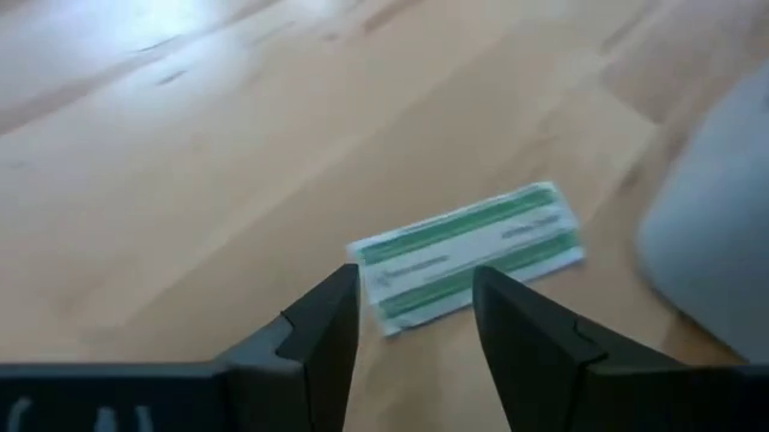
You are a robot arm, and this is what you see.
fingertip plane to the narrow green-striped strip packet at (469, 255): 1.5 inches
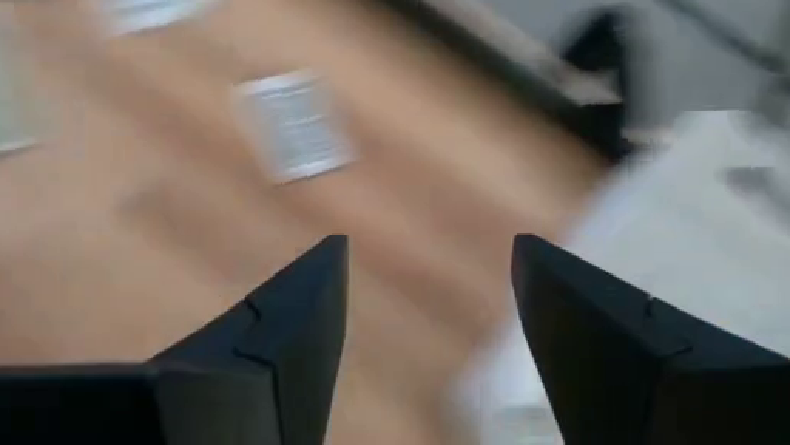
fingertip plane to the bin at (722, 244): 6.3 inches
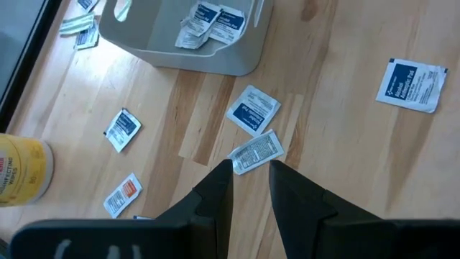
fingertip plane to the blue-printed packet at (253, 111): 7.0 inches
